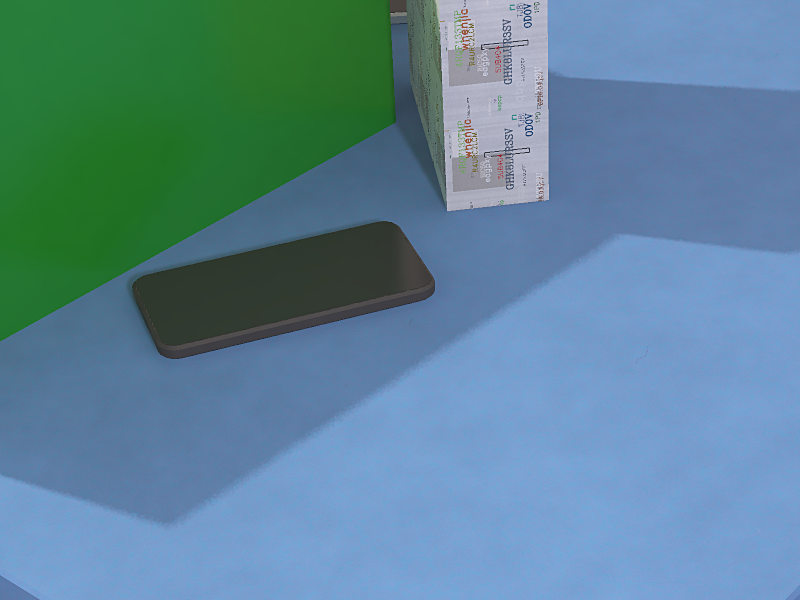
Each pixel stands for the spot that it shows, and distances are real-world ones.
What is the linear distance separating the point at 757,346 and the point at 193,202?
311 millimetres

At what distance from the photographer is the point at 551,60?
1311mm

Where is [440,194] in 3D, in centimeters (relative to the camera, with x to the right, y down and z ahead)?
(2.2, -5.8, 119.1)

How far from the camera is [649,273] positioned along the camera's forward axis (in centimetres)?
111.9

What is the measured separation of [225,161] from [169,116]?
55 mm

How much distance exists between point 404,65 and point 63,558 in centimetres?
46.5

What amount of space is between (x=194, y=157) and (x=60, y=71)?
0.113 meters

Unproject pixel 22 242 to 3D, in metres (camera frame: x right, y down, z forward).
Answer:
(-0.189, -0.029, 1.081)

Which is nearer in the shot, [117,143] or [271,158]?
[117,143]

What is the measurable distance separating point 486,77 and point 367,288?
5.10 inches

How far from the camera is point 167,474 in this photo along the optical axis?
1002 mm

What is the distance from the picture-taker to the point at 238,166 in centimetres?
117.5

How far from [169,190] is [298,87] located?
98 millimetres

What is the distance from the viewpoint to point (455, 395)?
1041 millimetres

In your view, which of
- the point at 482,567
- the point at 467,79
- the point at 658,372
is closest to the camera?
the point at 482,567

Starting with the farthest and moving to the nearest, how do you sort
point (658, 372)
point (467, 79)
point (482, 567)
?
point (467, 79) > point (658, 372) > point (482, 567)

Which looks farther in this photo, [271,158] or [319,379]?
[271,158]

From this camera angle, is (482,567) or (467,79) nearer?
(482,567)

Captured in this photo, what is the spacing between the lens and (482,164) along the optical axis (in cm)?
116.2

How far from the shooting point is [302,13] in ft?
3.824

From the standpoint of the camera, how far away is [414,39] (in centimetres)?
124.3

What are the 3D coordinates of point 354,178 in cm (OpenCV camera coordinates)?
(-2.5, -6.8, 120.9)

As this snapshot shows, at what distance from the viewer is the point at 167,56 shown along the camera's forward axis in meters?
1.105
